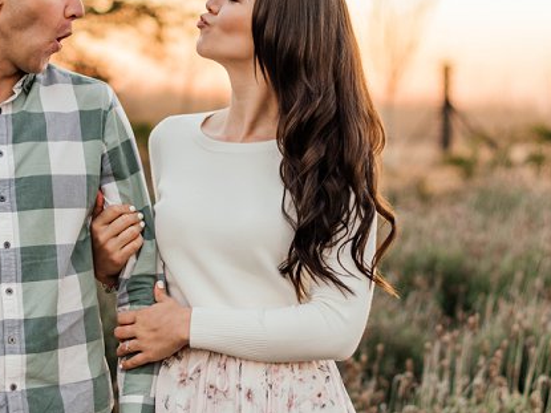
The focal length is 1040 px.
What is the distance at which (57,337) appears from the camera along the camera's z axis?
2.47 metres

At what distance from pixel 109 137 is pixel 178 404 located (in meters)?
0.68

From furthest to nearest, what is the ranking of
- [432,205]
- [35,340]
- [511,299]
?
[432,205] > [511,299] > [35,340]

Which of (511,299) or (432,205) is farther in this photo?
(432,205)

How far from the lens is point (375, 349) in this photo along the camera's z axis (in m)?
6.44

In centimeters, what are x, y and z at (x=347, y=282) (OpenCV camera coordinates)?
(17, 18, 253)

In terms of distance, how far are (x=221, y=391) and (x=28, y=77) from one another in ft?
2.92

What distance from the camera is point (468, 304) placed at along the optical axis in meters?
7.94

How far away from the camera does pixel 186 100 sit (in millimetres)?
18174

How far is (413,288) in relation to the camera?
7907 millimetres

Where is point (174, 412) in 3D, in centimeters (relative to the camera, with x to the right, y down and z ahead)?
(-24, 49, 251)

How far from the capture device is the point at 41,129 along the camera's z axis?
97.4 inches

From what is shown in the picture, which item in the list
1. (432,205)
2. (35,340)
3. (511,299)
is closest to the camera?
(35,340)

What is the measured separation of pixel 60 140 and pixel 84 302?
402mm

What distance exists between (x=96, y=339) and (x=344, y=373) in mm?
3379

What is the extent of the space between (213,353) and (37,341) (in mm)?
422

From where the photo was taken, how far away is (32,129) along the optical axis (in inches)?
97.3

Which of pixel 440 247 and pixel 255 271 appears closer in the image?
pixel 255 271

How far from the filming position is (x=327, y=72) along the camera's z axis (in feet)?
8.51

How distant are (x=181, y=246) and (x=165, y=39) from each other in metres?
12.4

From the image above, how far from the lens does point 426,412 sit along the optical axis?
187 inches

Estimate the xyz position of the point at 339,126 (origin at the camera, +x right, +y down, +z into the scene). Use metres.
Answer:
(0.16, -0.20, 2.59)
